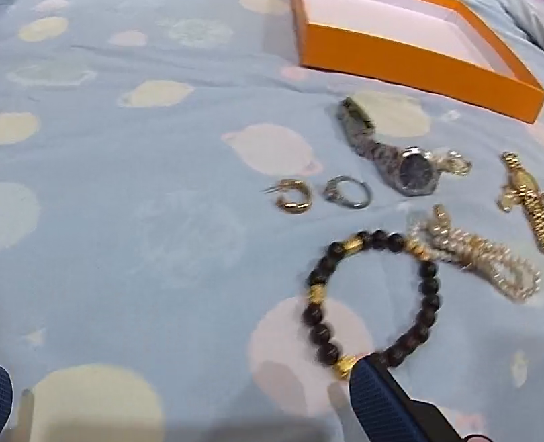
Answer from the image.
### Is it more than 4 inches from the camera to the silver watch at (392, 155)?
Yes

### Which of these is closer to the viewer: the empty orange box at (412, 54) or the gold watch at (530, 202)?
gold watch

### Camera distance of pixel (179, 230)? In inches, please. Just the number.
6.7

